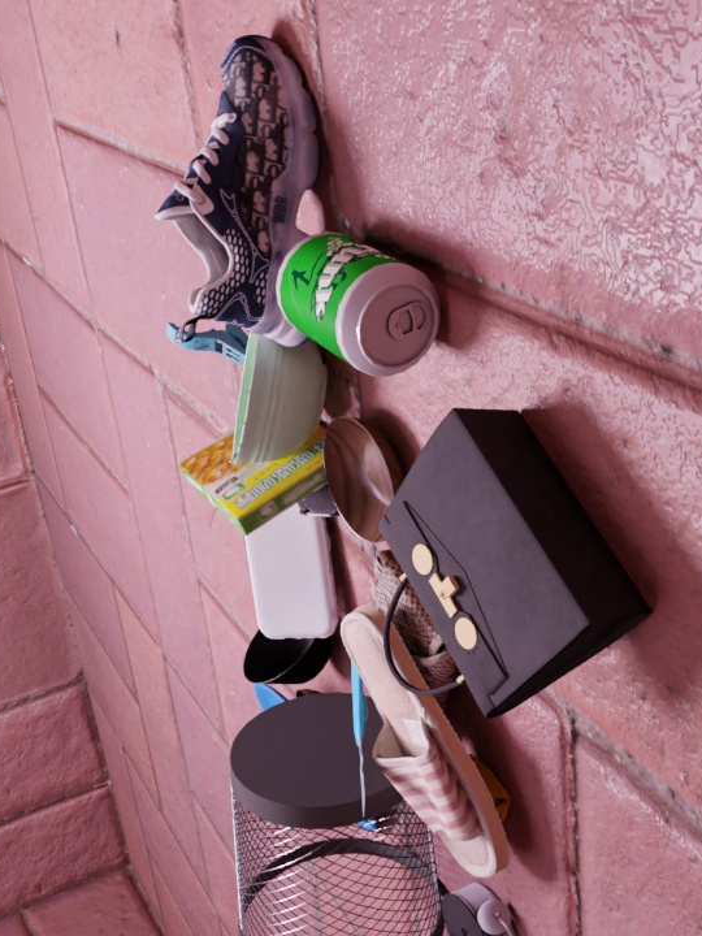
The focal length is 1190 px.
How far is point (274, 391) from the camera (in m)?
1.099
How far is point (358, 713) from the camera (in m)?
1.412
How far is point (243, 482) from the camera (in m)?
1.179
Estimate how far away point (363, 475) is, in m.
1.064
